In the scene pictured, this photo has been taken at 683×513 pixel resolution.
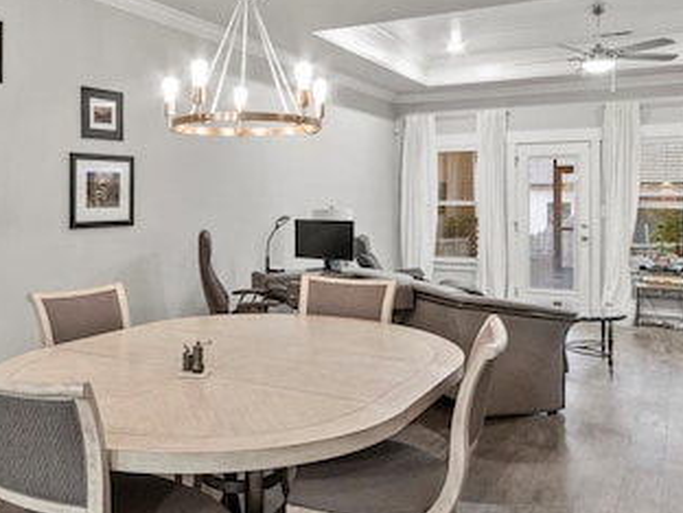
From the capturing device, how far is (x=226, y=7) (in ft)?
15.0

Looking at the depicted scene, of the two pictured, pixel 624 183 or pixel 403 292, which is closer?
pixel 403 292

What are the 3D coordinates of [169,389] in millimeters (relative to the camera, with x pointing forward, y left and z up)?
(2017, 516, -391)

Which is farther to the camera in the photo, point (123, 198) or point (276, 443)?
point (123, 198)

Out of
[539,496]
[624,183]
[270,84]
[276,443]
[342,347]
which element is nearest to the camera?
[276,443]

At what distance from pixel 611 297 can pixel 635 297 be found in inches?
10.7

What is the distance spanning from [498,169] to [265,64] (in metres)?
3.48

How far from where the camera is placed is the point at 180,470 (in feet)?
5.12

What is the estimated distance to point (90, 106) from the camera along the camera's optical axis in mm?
3928

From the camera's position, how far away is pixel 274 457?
1646mm

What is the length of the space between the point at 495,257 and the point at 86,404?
24.2 ft

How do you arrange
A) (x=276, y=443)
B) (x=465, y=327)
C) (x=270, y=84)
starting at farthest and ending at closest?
(x=270, y=84) > (x=465, y=327) > (x=276, y=443)

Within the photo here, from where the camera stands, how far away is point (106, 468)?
1.51 metres

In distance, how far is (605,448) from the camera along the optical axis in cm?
397

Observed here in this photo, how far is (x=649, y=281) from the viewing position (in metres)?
7.85

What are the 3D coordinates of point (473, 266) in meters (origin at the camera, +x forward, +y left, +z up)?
(8.65, -1.53, -0.09)

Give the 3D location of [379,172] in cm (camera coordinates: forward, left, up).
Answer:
(838, -42, 103)

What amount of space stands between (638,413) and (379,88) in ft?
15.3

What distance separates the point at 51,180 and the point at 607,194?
20.1 ft

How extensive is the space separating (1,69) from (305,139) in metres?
3.48

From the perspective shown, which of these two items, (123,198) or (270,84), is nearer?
(123,198)

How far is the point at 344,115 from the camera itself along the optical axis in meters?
7.35

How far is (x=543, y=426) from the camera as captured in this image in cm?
431
